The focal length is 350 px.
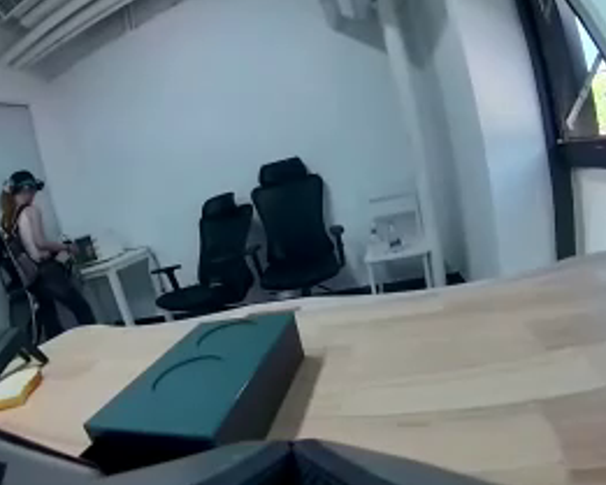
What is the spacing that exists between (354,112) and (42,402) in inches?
97.20

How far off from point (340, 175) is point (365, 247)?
1.885ft

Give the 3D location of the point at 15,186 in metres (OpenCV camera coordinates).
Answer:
(-2.073, -0.440, 2.105)

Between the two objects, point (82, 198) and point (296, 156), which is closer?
point (296, 156)

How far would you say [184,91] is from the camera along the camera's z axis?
2.649 m

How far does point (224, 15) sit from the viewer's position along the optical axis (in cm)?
247.5

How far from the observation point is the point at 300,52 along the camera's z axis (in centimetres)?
244.5

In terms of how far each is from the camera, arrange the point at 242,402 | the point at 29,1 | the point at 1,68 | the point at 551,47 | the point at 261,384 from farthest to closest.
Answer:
the point at 1,68 → the point at 29,1 → the point at 551,47 → the point at 261,384 → the point at 242,402

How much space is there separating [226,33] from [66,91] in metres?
1.676

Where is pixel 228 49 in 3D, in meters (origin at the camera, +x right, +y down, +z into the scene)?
(-0.564, -1.498, 2.526)

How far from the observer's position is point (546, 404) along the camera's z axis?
0.847ft

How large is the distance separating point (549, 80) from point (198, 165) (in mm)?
2400

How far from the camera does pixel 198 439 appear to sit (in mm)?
235

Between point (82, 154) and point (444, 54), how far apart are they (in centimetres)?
305.8

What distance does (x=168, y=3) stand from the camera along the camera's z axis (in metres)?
2.525

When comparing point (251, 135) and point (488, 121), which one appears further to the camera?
point (251, 135)

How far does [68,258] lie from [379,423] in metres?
2.819

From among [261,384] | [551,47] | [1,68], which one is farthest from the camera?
[1,68]

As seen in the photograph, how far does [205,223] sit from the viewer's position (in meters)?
2.688

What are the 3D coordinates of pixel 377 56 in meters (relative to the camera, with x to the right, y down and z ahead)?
(0.531, -1.336, 2.360)

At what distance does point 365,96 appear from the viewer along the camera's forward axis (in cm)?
243.1

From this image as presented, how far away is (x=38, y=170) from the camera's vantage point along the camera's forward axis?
286.0 centimetres

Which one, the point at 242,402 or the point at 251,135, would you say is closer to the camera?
the point at 242,402
